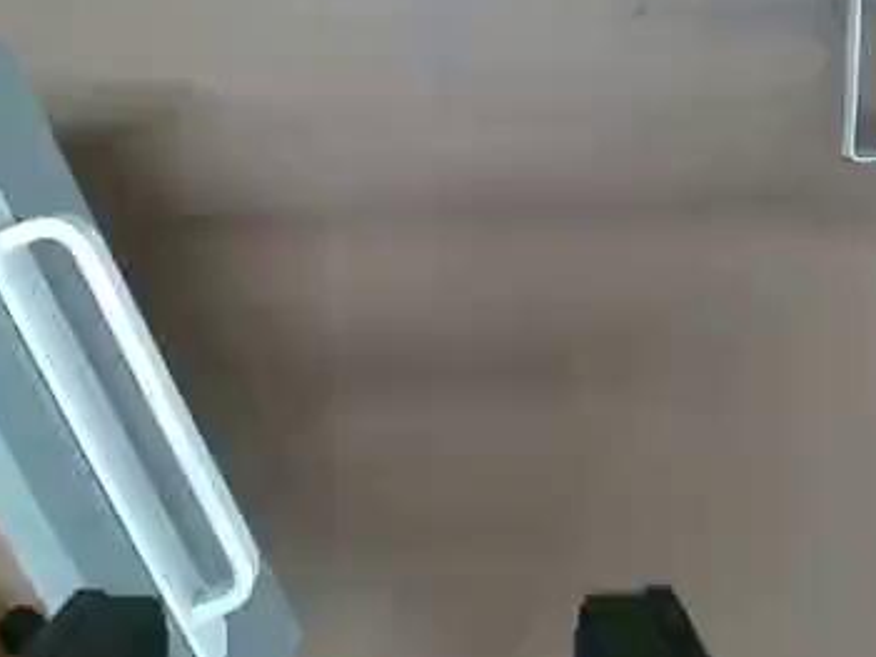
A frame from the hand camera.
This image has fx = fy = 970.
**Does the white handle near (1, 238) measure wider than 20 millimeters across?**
Yes.

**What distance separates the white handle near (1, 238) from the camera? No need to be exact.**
333 millimeters.

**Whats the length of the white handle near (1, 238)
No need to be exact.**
164 millimeters.

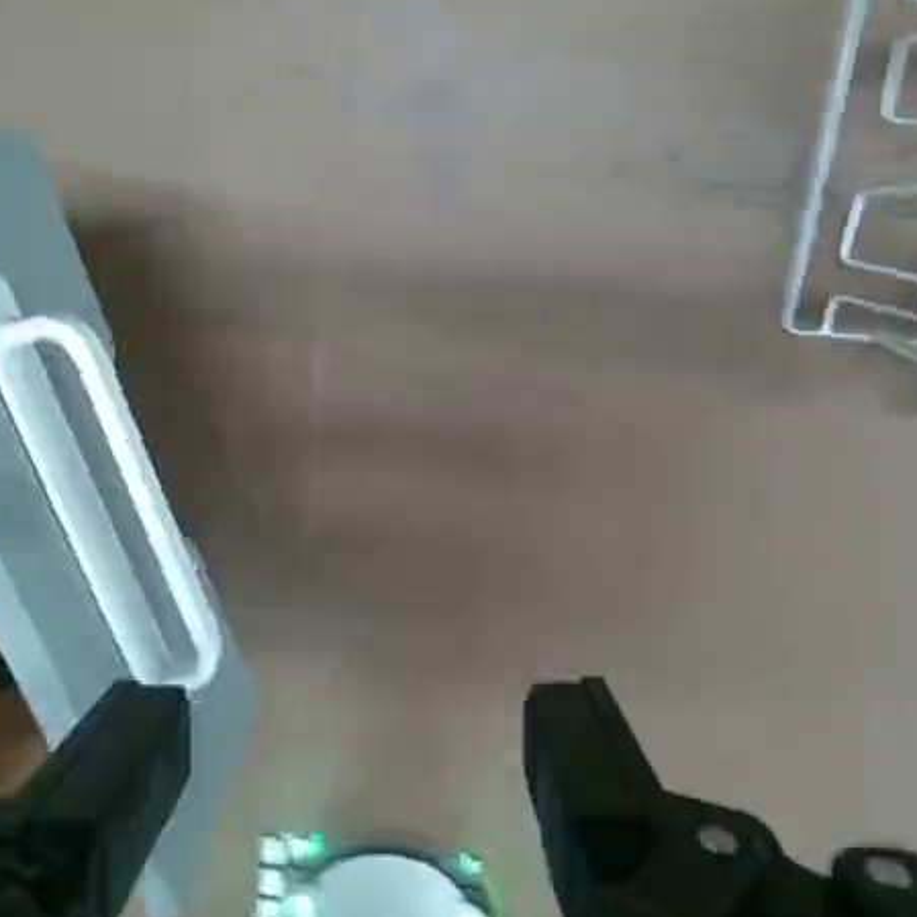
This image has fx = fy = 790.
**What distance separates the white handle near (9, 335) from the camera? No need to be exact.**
284 millimeters.

